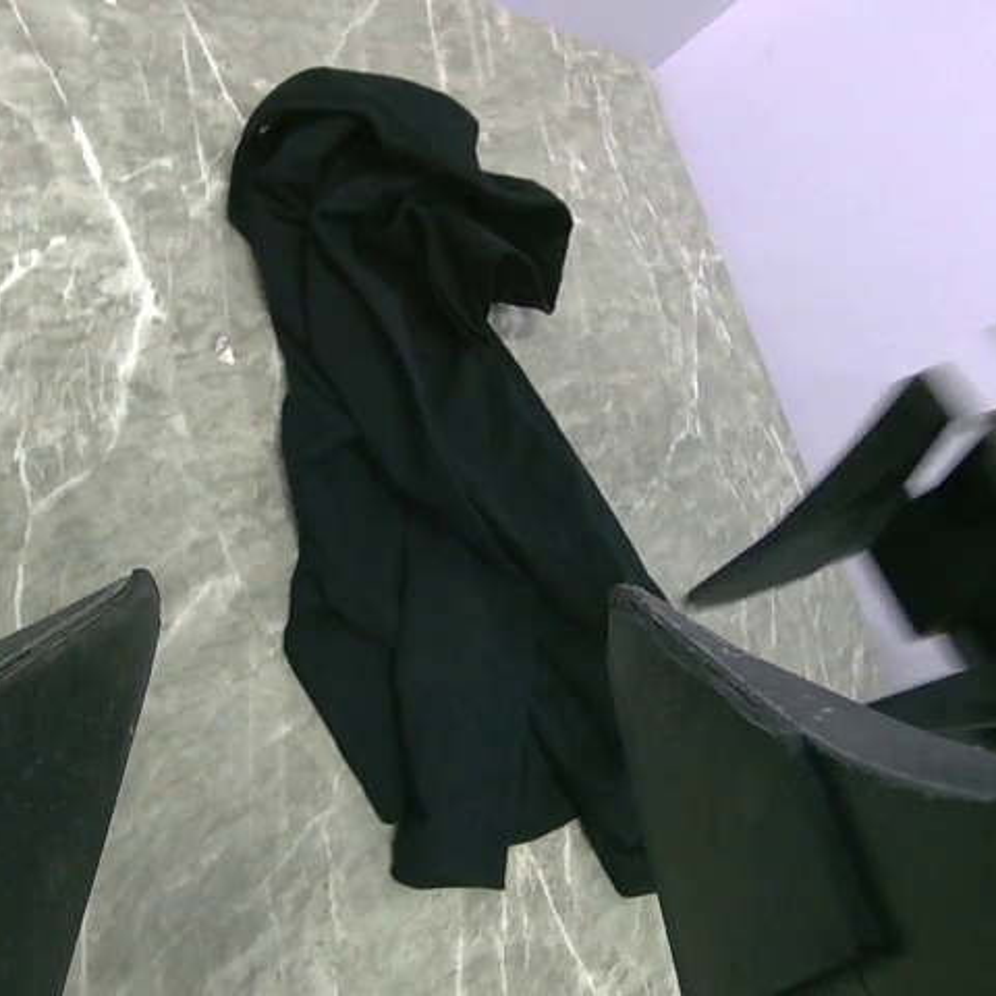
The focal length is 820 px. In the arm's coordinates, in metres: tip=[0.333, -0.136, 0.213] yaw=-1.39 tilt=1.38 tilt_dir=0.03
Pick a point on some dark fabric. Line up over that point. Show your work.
Dark fabric: at (463, 548)
Going straight down, the gripper lands at: (53, 735)
Error right in the picture ≈ 0.176 m
Error up in the picture ≈ 0.112 m
Picture right, in the arm's axes = (cos(yaw), sin(yaw)) = (cos(-1.39), sin(-1.39)) = (0.180, -0.984)
Picture up, in the arm's axes = (-sin(yaw), cos(yaw)) = (0.984, 0.180)
Move = error right × picture right + error up × picture up = 0.176 × (0.180, -0.984) + 0.112 × (0.984, 0.180) = (0.142, -0.153) m
Target = tip + move = (0.333, -0.136) + (0.142, -0.153) = (0.475, -0.289) m
Length of the move = √(0.142² + (-0.153)²) = 0.209 m
Lined up before moving (within 0.02 m)? 0.209 ≥ 0.02, so no
